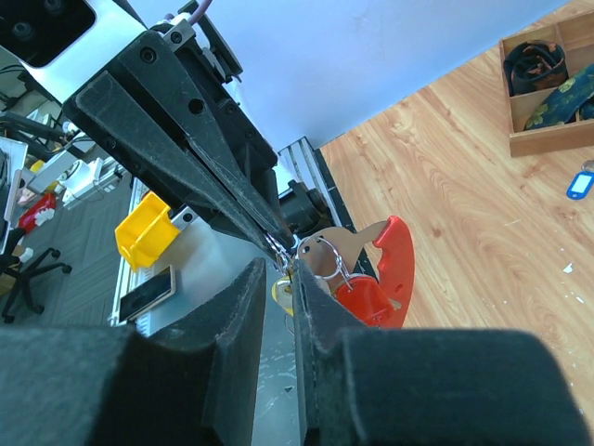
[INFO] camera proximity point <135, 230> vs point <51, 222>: point <135, 230>
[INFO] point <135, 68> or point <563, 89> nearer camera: point <135, 68>
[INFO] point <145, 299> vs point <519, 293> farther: point <145, 299>
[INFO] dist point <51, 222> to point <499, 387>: 440.4 cm
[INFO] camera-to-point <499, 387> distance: 3.0 cm
